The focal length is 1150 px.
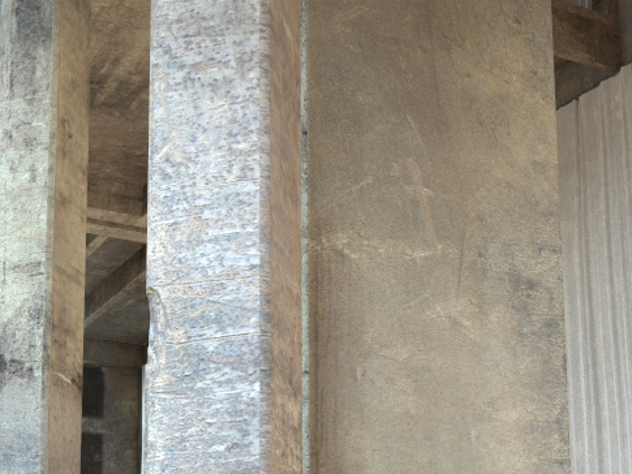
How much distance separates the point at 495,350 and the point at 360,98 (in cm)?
99

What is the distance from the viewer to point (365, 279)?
12.9 feet

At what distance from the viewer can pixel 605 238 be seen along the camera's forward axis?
14816 mm

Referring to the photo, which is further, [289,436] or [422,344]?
[422,344]

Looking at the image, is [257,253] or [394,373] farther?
[394,373]

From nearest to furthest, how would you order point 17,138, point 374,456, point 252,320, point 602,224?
point 252,320
point 374,456
point 17,138
point 602,224

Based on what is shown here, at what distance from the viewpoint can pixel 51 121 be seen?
4.75 metres

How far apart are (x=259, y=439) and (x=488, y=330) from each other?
163 centimetres

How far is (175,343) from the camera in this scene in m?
2.81

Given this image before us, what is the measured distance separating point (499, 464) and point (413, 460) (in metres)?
0.36

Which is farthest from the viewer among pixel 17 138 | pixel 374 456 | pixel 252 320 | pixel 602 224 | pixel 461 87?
pixel 602 224

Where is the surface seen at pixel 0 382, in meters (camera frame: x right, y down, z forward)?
(-1.23, 0.55, 4.41)

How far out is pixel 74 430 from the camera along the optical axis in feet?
14.9

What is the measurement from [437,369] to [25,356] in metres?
1.62

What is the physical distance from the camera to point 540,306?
4.27 meters

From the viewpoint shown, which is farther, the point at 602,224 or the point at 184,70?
the point at 602,224

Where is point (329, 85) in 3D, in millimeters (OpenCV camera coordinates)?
(39, -501, 4094)

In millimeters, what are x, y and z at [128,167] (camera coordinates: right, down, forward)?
(-3067, -1122, 19177)

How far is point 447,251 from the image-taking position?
13.6 ft

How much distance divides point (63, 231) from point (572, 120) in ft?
39.7

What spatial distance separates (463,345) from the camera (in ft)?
13.3

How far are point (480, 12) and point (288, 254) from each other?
74.2 inches

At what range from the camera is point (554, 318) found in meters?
4.29
